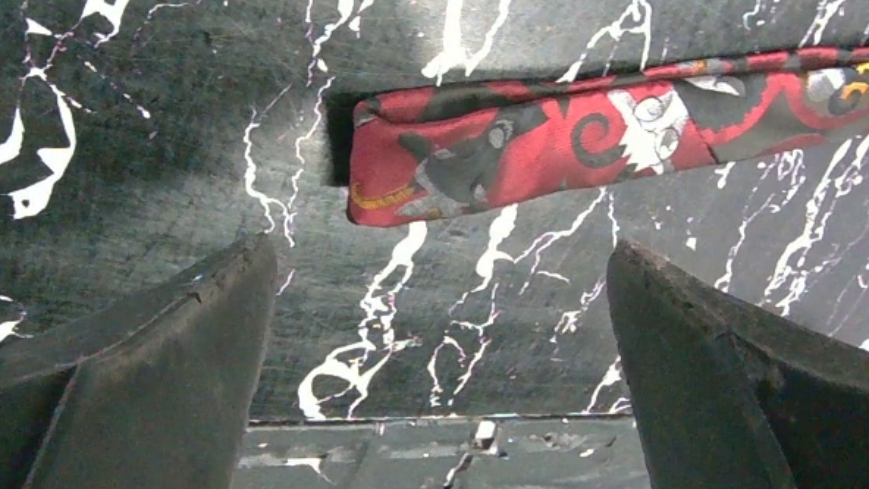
gripper tip distance to the limp red-and-black patterned fabric necktie (inches): 1.5
